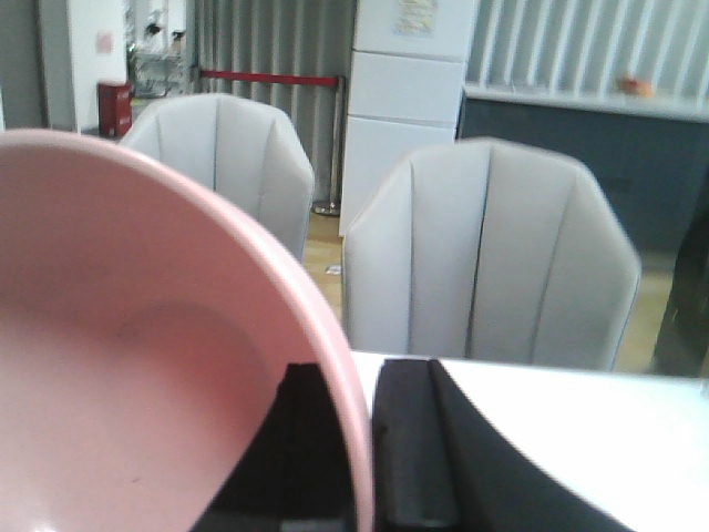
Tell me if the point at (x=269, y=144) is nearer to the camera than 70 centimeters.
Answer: no
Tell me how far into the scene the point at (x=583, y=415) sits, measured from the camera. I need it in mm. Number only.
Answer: 493
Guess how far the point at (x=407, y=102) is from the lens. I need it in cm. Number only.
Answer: 281.4
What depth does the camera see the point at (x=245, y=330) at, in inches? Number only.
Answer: 5.6
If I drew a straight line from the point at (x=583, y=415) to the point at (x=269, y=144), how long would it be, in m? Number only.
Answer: 1.078
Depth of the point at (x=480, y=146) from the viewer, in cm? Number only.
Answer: 102.7
